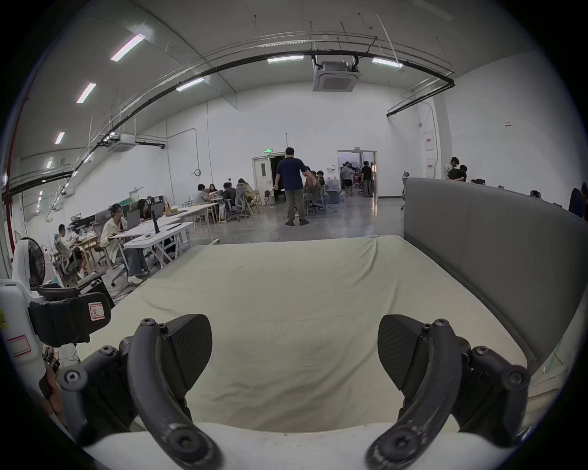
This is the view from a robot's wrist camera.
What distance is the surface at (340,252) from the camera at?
roughly 118 centimetres
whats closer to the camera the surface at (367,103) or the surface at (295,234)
the surface at (295,234)
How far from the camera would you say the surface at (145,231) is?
roughly 132 centimetres
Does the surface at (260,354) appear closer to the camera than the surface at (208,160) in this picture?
yes
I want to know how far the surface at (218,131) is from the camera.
roughly 630 centimetres
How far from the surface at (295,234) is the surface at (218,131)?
roughly 640 centimetres
